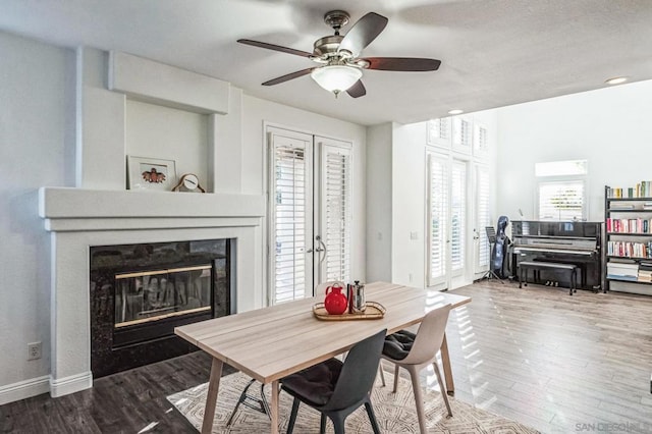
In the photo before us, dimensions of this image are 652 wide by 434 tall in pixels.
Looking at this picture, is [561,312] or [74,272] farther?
[561,312]

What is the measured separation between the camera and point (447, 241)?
247 inches

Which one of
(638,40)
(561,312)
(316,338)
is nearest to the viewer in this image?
(316,338)

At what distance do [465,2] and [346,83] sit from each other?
2.71 ft

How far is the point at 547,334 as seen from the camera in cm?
409

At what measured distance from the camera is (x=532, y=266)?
6.82 metres

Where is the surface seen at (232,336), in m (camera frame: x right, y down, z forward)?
(-0.49, 0.63, 1.93)

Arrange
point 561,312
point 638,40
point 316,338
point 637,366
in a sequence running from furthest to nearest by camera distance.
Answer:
point 561,312, point 637,366, point 638,40, point 316,338

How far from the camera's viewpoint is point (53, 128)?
2.81 m

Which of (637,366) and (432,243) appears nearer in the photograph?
(637,366)

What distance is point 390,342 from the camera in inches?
91.7

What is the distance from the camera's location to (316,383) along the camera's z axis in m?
1.95

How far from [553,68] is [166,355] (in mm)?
4263

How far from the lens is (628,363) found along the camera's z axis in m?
3.32

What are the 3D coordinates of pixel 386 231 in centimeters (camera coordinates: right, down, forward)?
(86, 21, 517)

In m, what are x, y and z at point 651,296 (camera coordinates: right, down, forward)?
(5.29, 1.30, 5.95)

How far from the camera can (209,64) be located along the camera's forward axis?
3137mm

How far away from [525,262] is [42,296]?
7321 mm

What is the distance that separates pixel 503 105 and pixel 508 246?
3.91 metres

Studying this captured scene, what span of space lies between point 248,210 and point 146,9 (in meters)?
1.91

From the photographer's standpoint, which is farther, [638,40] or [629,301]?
[629,301]

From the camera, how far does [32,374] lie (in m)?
2.71

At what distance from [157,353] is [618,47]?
14.7 feet
